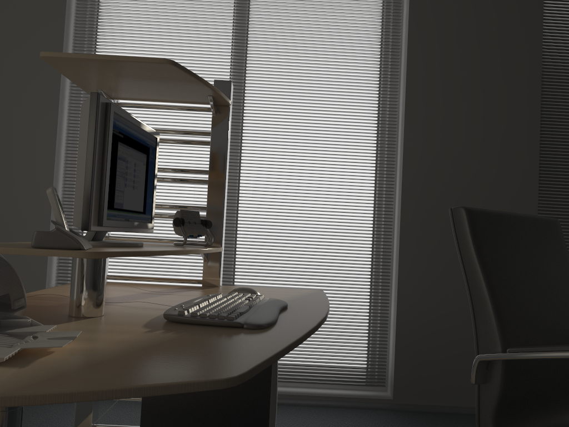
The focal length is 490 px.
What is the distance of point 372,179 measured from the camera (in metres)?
2.92

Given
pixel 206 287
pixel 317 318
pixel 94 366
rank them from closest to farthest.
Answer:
1. pixel 94 366
2. pixel 317 318
3. pixel 206 287

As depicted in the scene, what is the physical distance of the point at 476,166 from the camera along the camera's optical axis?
2870mm

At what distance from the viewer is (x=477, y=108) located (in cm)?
288

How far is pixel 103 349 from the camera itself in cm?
87

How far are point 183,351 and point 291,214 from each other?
2.16 m

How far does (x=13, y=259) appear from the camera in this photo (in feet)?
9.17

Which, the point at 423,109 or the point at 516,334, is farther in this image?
the point at 423,109

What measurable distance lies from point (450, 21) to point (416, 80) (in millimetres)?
411

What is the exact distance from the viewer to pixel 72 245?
3.79 ft

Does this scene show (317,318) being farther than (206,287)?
No

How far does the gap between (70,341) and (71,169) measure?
2.36m

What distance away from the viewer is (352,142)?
2922mm

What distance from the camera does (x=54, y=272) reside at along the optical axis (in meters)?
2.89

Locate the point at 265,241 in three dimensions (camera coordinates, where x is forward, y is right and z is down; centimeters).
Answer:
(290, -11, 17)

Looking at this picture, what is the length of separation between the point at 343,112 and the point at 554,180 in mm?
1323

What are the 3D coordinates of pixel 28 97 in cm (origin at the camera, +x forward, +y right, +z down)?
(284, -148, -67)

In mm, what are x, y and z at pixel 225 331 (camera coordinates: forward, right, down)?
(1085, -130, 259)

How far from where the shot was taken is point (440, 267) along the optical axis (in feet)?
9.31

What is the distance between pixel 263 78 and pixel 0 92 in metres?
1.51

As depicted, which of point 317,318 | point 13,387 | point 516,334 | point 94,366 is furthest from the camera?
point 317,318

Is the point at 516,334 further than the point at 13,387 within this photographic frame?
Yes

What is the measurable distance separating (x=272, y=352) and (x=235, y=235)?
2115mm
